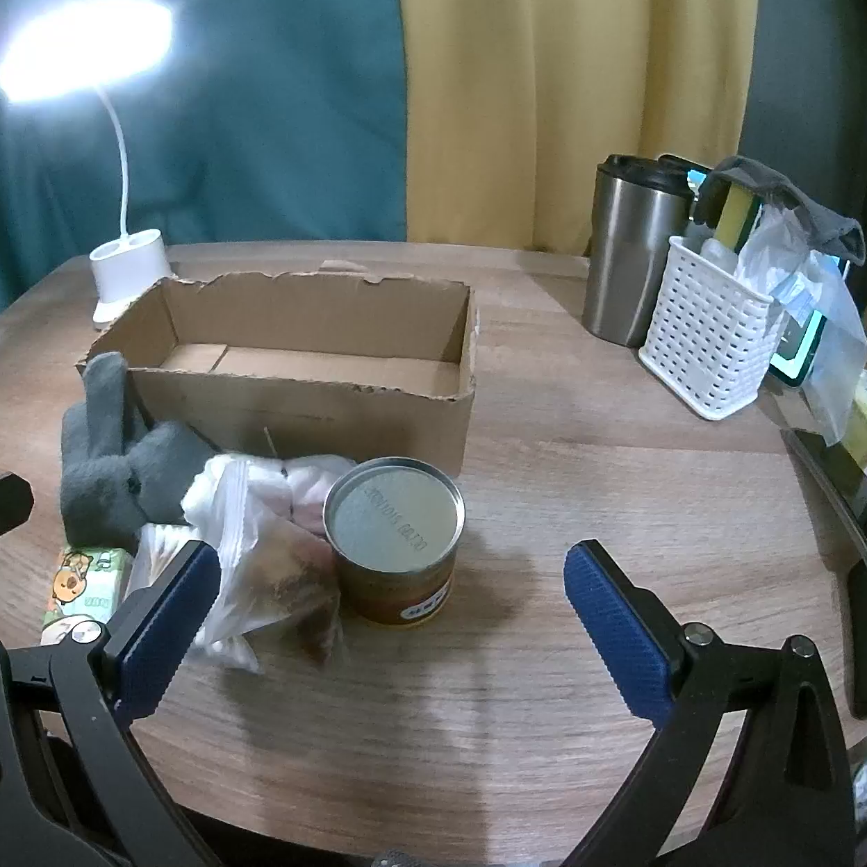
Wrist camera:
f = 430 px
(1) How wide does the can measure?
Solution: 0.050 metres
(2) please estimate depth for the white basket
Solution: 0.245 metres
